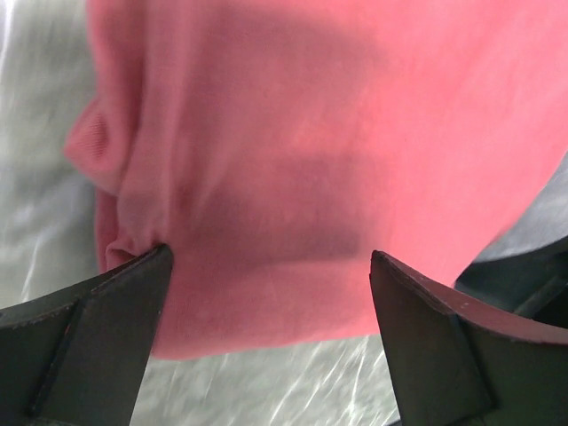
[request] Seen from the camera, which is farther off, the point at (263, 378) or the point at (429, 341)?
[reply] The point at (263, 378).
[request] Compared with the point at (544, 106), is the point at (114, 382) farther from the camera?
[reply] no
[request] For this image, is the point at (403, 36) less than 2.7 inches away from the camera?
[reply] no
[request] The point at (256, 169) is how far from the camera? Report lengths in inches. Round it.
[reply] Roughly 6 inches.
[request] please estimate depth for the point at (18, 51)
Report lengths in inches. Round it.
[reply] I'd say 4 inches.
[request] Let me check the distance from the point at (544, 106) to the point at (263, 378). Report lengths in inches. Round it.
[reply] Around 10 inches, point to point.
